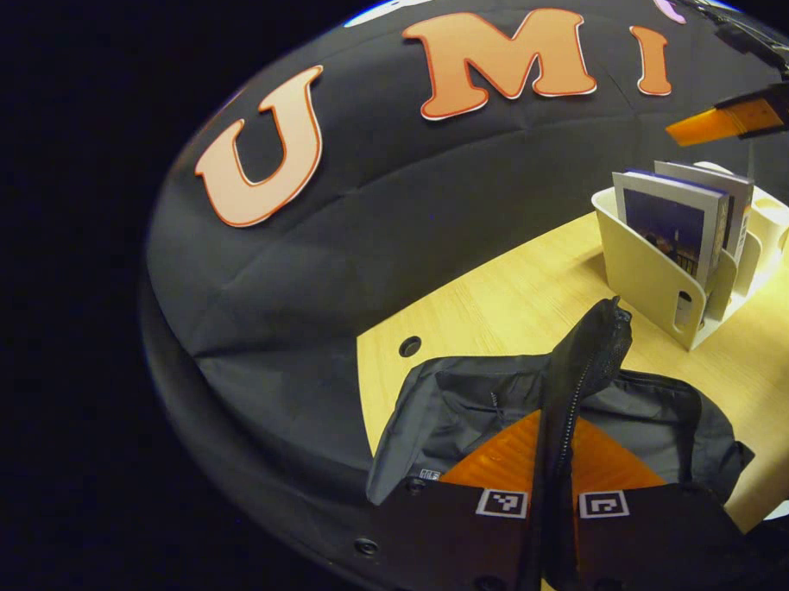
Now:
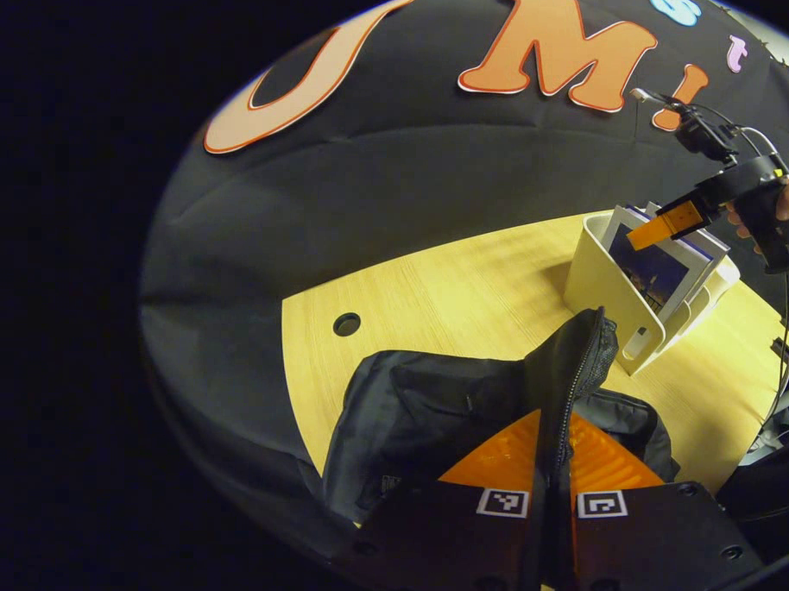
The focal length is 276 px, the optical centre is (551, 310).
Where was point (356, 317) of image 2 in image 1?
[417, 339]
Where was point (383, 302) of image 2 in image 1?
[439, 321]
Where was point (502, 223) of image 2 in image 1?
[540, 226]
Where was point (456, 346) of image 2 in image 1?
[506, 347]
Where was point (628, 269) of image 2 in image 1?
[651, 234]
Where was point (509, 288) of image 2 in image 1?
[554, 286]
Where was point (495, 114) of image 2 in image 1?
[477, 130]
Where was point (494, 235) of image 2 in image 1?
[536, 240]
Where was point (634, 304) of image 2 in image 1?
[666, 269]
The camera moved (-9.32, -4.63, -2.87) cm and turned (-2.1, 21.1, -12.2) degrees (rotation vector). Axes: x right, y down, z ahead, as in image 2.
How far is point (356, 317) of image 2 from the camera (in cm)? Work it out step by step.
Same point in image 1: (417, 339)
Lens distortion: too large to triangulate
Estimated depth ≈ 42.5 cm
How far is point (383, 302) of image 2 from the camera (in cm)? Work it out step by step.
Same point in image 1: (439, 321)
Lens distortion: too large to triangulate
Estimated depth ≈ 46.3 cm
